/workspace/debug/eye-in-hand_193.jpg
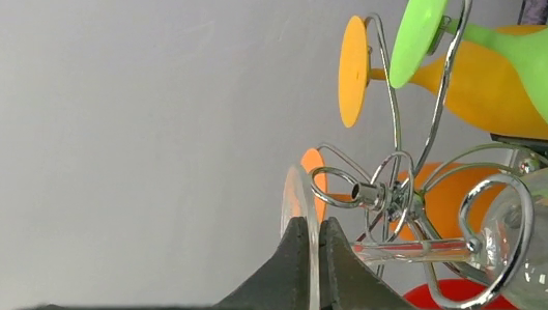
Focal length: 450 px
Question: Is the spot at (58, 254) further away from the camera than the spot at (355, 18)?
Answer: Yes

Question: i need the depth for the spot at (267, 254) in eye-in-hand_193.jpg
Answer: 67.0 centimetres

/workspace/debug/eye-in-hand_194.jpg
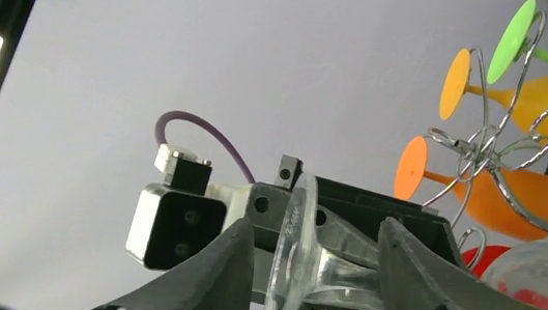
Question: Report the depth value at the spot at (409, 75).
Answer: 77.4 centimetres

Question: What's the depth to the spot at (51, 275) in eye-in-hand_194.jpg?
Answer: 78.6 centimetres

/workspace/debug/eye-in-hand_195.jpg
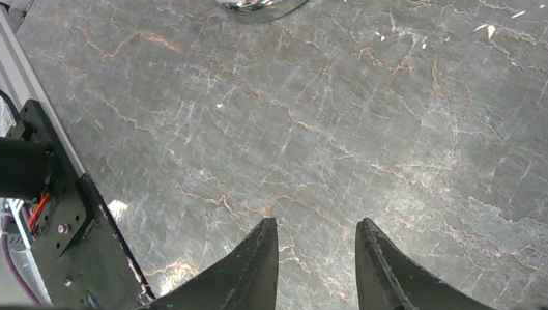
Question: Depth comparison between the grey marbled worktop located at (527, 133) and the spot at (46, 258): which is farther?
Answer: The spot at (46, 258)

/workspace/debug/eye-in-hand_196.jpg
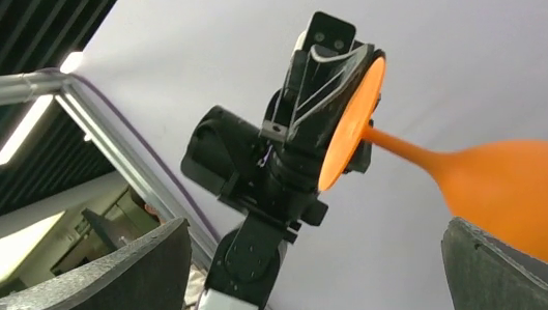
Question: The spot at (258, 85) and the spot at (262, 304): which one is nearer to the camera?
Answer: The spot at (262, 304)

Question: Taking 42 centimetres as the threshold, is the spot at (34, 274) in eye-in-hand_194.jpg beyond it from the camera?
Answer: Yes

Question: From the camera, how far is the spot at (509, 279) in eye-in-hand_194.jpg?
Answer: 16.2 centimetres

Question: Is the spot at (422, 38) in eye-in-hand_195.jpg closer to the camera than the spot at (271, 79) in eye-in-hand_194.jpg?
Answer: Yes

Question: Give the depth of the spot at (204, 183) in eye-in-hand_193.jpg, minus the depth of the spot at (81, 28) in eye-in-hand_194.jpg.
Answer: -13.1 centimetres

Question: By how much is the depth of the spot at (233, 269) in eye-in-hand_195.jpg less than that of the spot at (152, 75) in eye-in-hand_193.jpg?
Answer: 50.8 centimetres

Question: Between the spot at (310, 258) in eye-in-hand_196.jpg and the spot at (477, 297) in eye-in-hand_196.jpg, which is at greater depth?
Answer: The spot at (310, 258) in eye-in-hand_196.jpg

